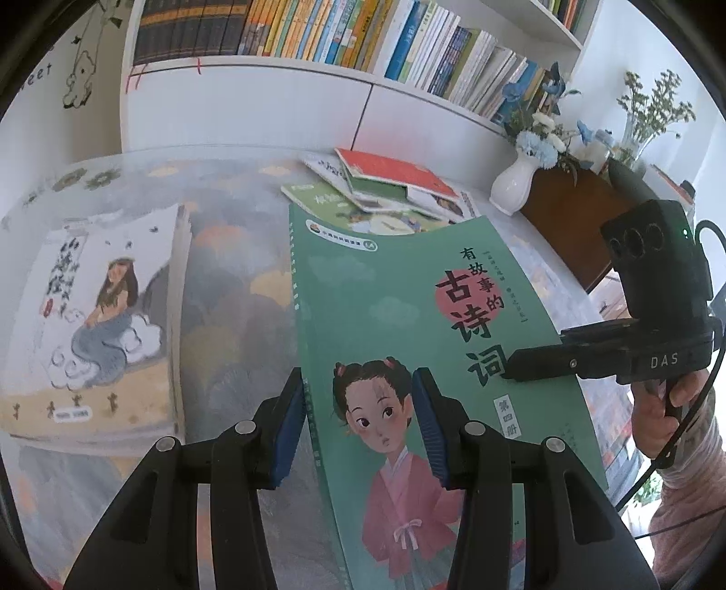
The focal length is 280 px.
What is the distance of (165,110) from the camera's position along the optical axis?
33.1cm

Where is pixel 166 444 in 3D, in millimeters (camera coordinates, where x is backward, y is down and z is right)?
(-65, 45, -62)

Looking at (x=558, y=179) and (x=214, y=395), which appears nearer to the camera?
(x=214, y=395)

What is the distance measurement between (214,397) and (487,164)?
0.746m

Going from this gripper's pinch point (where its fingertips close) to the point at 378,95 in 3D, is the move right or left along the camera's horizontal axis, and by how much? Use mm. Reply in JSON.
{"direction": "right", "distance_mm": 36}

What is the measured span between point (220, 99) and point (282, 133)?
0.148 m

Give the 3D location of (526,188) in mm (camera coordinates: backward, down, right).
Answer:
(-533, -272, 392)

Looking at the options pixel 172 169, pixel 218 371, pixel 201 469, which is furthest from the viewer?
pixel 172 169

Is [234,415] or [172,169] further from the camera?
[172,169]

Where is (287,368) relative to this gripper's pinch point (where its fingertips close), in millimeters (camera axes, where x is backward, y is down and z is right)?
(-62, 11, -51)

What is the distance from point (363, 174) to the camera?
416 millimetres

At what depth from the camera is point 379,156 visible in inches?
21.18

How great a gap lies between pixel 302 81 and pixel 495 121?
19.19 inches

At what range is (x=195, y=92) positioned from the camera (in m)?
0.330

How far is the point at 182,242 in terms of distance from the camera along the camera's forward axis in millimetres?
209

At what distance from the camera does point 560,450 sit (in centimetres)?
6.1

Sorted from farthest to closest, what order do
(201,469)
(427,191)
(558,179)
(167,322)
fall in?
(558,179) → (427,191) → (167,322) → (201,469)

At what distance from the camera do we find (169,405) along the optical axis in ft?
0.390

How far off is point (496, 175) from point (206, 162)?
0.688 meters

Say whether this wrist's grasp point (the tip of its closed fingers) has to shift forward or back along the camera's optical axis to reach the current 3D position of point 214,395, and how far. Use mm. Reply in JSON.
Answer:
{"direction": "forward", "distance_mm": 31}

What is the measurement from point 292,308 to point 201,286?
0.276 ft

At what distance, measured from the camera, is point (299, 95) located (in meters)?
0.403

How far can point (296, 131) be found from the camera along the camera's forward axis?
0.461m

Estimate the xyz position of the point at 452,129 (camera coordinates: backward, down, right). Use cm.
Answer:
(-51.6, -39.5, 21.0)

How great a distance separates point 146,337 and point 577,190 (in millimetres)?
818

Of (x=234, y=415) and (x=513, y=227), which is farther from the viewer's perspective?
(x=513, y=227)

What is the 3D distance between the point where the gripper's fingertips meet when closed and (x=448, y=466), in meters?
0.068
